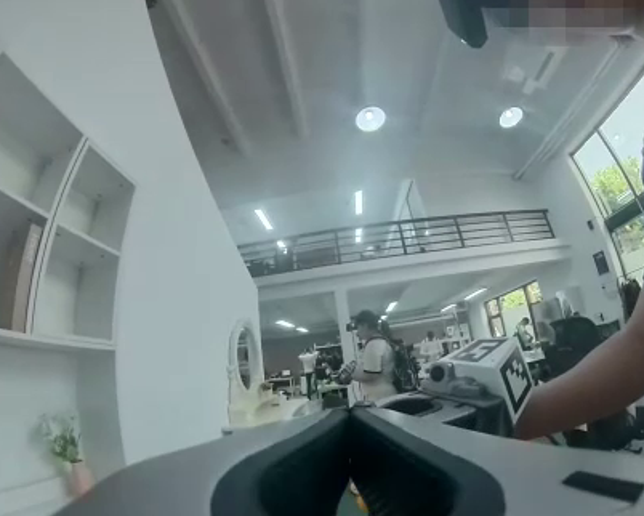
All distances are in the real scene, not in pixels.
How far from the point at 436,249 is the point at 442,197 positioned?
1600 millimetres

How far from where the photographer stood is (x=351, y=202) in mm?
6682

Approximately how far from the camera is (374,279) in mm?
5114

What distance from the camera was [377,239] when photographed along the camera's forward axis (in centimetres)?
588.3

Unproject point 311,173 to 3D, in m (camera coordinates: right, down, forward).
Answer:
(-0.293, -2.274, 6.470)

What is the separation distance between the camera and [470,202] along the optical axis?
5.892 metres

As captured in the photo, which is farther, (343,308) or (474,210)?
(474,210)

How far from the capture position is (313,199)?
659.5cm

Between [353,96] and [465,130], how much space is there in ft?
10.284

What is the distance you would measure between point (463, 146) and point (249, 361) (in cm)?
740.7

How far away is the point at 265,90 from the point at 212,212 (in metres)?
4.695

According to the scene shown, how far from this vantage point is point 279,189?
21.656 ft

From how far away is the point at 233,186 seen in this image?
6530 mm

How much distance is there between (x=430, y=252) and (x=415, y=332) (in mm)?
2229

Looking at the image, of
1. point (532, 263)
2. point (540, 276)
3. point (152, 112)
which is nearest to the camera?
point (152, 112)

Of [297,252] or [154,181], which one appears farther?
[297,252]

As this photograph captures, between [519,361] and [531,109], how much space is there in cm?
808.4

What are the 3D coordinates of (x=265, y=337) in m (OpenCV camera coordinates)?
(-1.559, 2.109, 6.218)

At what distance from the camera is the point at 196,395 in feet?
4.293

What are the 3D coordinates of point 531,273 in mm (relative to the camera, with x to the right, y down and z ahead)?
(5838, 261, 5409)

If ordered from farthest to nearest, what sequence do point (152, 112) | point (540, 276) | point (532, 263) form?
1. point (540, 276)
2. point (532, 263)
3. point (152, 112)

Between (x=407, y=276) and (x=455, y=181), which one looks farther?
(x=455, y=181)

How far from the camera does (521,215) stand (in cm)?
553.5
